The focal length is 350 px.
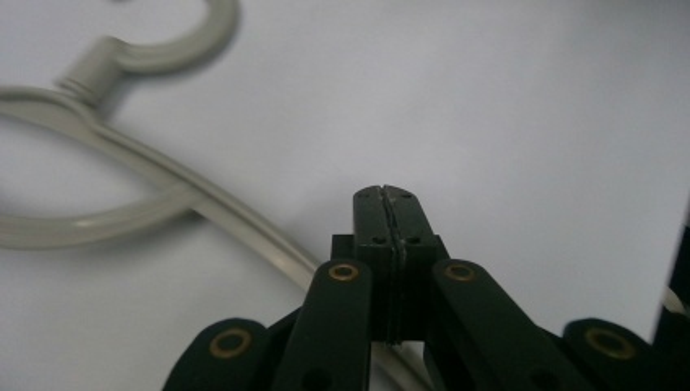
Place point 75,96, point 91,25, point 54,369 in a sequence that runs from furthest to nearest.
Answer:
point 91,25 → point 75,96 → point 54,369

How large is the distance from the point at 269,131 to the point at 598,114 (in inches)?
4.80

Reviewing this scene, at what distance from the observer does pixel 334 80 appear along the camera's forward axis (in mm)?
136

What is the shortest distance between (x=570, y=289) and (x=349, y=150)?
0.084m

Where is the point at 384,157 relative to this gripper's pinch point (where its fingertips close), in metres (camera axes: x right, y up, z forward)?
(0.004, 0.021, 0.011)

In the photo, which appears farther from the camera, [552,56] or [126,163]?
[552,56]

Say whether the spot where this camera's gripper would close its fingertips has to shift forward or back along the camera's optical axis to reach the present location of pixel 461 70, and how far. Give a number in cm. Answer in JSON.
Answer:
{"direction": "forward", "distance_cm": 2.4}

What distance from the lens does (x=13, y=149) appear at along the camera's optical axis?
118mm

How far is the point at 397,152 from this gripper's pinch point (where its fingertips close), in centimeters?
2.7

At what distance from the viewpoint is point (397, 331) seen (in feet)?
0.249

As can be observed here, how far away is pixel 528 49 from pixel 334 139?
8.7 cm

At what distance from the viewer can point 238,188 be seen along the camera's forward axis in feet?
0.395

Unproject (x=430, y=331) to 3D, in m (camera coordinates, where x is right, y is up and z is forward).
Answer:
(0.018, -0.028, 0.073)

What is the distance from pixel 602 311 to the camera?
10.7cm

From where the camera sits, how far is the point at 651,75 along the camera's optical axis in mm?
136

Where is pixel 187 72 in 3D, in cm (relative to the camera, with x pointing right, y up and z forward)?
(-6.1, 4.8, 13.7)

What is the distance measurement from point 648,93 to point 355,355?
155 mm

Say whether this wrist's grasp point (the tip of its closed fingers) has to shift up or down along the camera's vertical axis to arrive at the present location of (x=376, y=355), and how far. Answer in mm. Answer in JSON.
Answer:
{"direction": "down", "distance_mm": 34}

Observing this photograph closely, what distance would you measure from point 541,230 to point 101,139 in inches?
5.69

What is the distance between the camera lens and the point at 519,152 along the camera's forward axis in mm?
125

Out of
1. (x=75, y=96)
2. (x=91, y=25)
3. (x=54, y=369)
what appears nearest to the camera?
(x=54, y=369)

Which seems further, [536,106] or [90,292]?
[536,106]

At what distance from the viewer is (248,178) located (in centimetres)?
12.2

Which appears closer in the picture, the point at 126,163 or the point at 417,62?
the point at 126,163

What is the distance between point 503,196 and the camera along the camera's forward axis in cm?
12.0

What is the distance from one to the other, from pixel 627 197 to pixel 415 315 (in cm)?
9.6

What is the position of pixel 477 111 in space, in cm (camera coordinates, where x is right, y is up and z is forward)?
(4.9, 3.1, 13.1)
